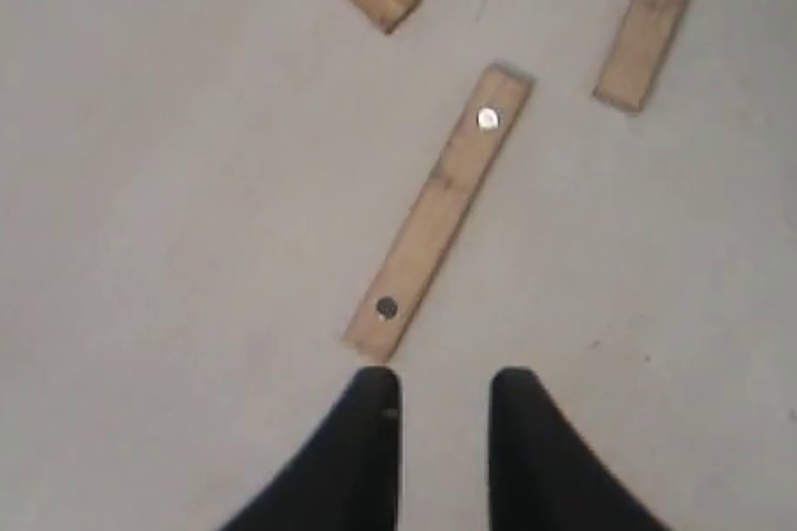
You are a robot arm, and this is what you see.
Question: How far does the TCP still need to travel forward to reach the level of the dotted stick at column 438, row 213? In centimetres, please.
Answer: 18.6

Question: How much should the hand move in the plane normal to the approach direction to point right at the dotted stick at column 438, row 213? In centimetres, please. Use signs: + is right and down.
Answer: (-0.2, 4.1)

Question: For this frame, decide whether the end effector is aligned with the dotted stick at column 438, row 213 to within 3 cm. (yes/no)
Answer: No

